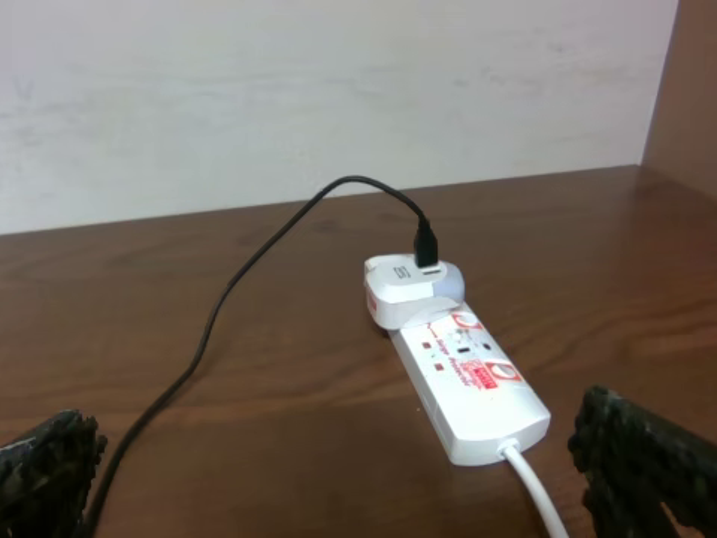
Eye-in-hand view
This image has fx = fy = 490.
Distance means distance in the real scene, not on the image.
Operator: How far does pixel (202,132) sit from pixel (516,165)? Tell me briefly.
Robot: Roughly 40.9 centimeters in a straight line.
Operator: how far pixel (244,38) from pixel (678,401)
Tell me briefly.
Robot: Estimated: 50.5 centimeters.
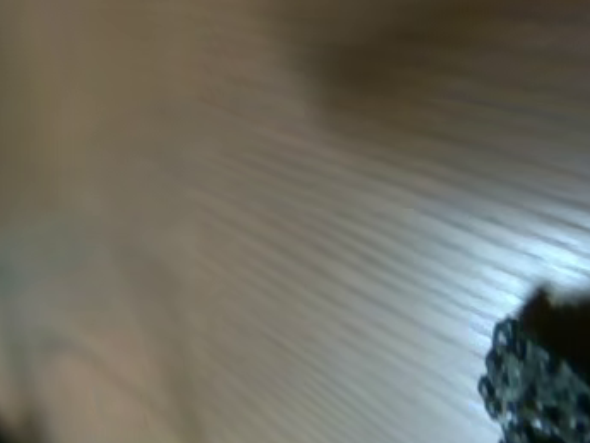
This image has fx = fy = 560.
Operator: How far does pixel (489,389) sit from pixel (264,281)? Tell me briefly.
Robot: Roughly 5.8 centimeters in a straight line.
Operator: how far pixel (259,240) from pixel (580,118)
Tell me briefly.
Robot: Estimated: 7.5 centimeters.
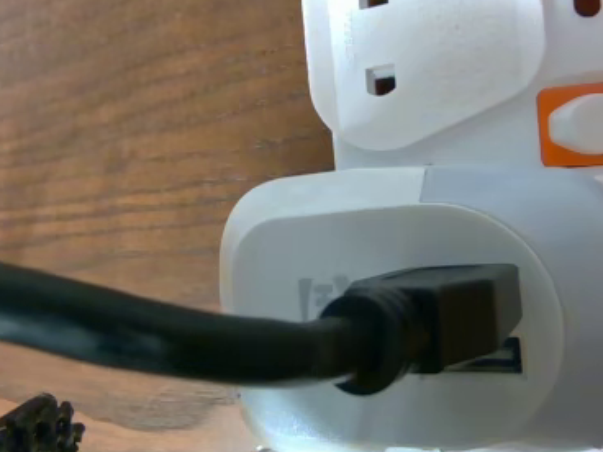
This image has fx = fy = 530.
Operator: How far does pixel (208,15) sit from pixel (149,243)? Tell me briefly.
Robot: Roughly 7.1 centimeters in a straight line.
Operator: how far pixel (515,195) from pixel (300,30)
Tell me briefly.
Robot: Estimated: 9.3 centimeters.
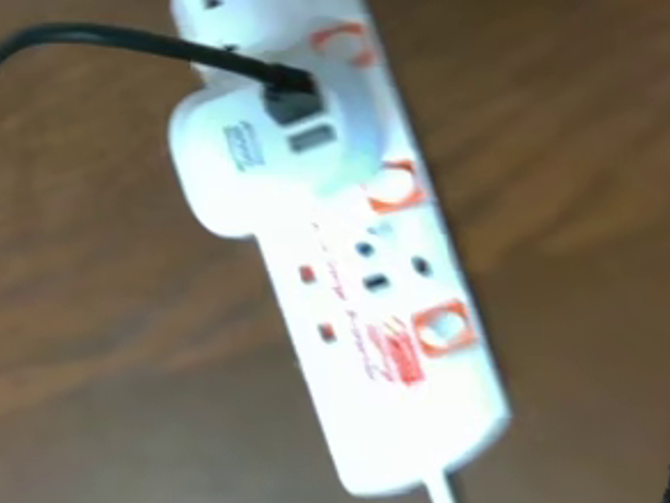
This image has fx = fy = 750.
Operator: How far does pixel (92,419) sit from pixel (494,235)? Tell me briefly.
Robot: Roughly 17.4 centimeters in a straight line.
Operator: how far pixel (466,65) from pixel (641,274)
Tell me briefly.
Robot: Estimated: 10.3 centimeters.
